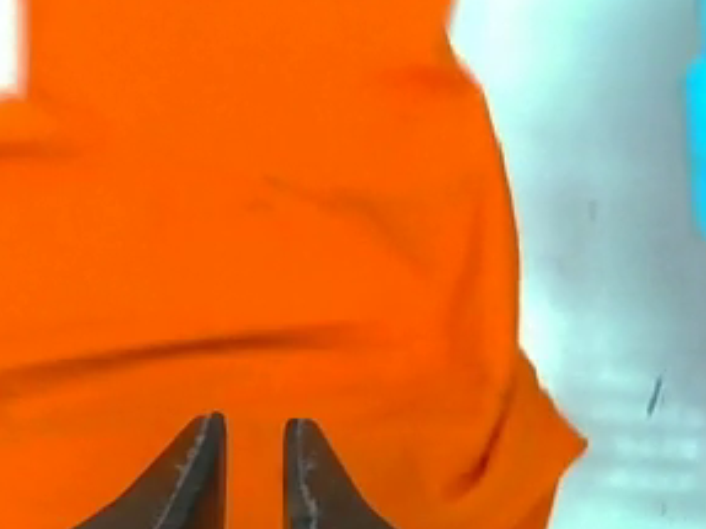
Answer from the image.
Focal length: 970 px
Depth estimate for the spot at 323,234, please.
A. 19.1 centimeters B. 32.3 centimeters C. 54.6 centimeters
B
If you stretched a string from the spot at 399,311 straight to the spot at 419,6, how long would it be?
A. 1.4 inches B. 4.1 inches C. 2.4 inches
B
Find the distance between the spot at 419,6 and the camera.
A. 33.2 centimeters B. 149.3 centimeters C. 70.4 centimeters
A
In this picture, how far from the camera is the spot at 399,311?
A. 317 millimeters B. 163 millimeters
A
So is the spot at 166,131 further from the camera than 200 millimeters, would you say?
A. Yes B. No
A
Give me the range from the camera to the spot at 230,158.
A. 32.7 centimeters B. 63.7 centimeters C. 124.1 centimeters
A
